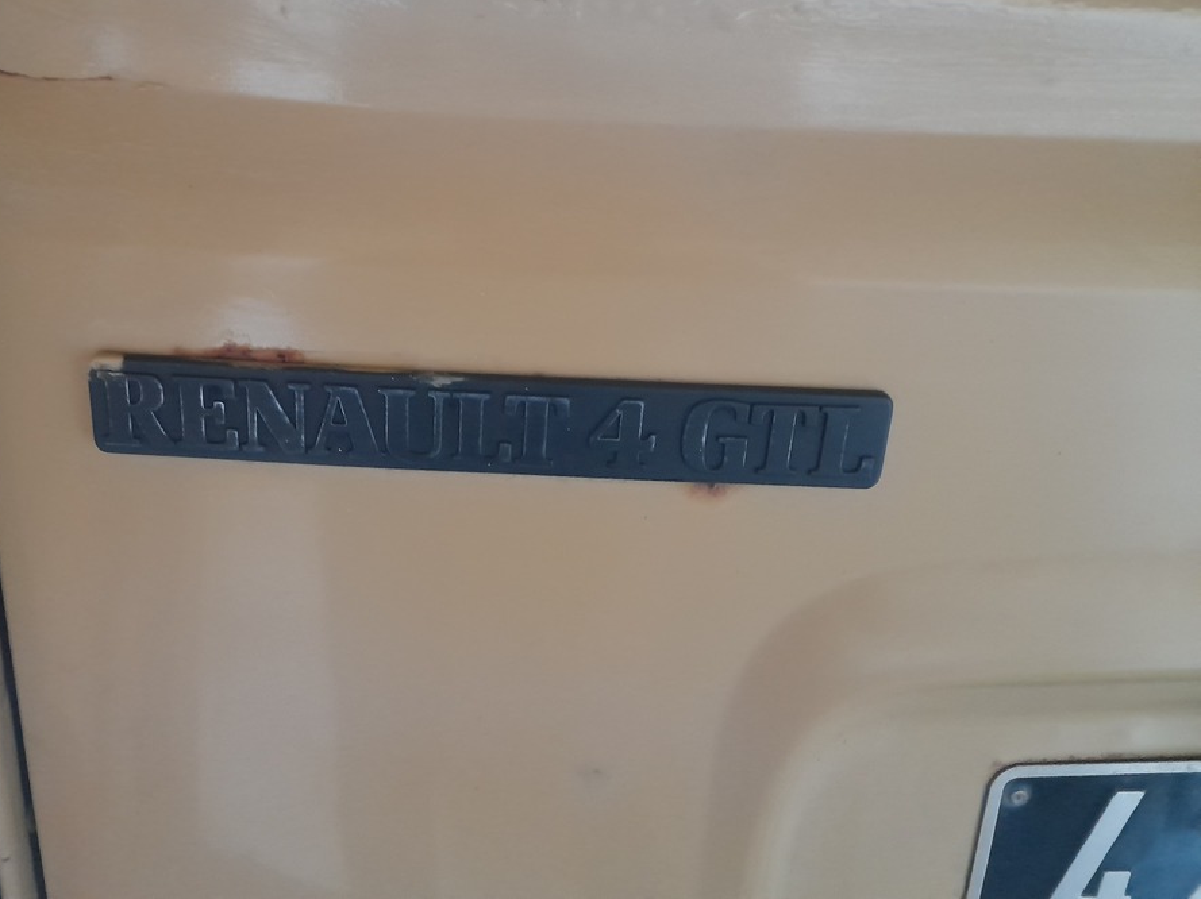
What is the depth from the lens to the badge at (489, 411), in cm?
26.1
